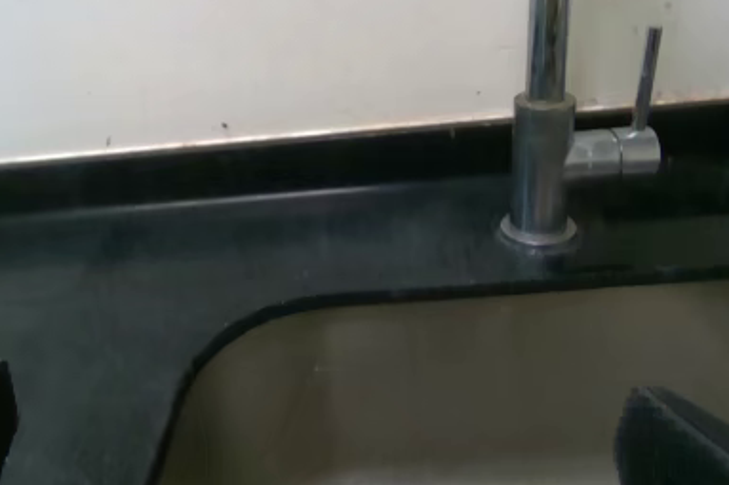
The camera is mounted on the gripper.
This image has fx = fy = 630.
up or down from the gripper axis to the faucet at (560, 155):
down
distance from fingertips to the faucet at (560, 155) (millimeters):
328
